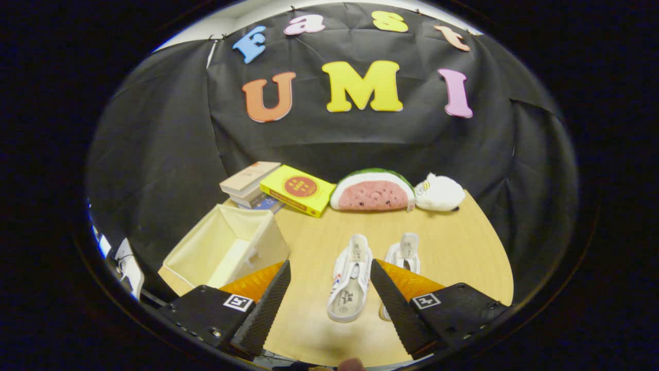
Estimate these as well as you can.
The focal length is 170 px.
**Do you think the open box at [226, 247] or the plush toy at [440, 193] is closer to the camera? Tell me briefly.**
It looks like the open box is nearer.

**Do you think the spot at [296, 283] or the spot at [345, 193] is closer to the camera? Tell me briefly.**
It looks like the spot at [296, 283] is nearer.

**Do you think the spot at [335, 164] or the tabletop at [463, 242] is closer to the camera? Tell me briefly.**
It looks like the tabletop at [463, 242] is nearer.

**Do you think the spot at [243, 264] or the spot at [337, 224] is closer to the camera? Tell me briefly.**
It looks like the spot at [243, 264] is nearer.

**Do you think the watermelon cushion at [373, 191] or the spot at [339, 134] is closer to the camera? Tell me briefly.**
It looks like the watermelon cushion at [373, 191] is nearer.

